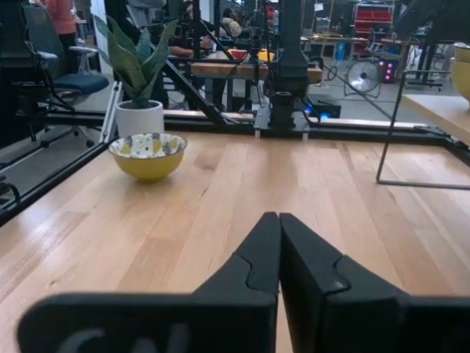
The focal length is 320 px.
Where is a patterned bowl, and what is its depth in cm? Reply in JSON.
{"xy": [157, 145], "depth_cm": 57.0}
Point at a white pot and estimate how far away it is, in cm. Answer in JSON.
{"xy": [140, 121], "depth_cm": 65.1}
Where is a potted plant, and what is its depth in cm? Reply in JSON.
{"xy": [135, 64], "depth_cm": 60.9}
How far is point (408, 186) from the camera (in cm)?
55.9
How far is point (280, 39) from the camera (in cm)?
66.4
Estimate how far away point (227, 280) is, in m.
0.06
